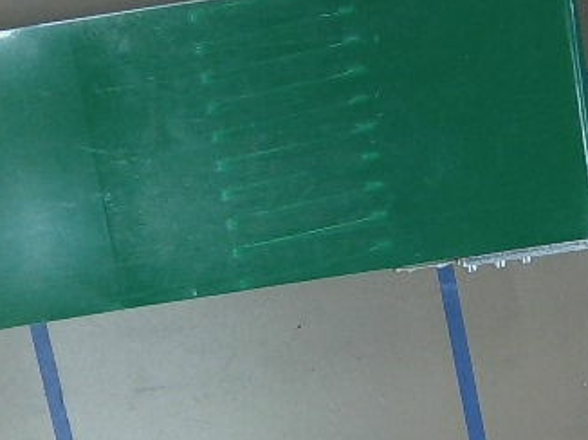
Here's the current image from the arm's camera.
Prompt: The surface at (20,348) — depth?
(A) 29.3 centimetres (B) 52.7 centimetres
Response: B

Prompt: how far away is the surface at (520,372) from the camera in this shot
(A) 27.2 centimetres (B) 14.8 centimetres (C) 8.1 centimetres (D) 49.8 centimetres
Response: D

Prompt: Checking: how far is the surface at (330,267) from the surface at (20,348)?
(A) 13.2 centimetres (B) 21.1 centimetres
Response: B

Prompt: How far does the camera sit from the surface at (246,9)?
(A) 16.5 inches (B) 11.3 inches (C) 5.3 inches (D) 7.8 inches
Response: A

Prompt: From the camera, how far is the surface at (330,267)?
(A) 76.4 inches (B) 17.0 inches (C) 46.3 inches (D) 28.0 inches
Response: B

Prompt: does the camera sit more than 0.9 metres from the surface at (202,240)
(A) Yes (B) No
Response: B

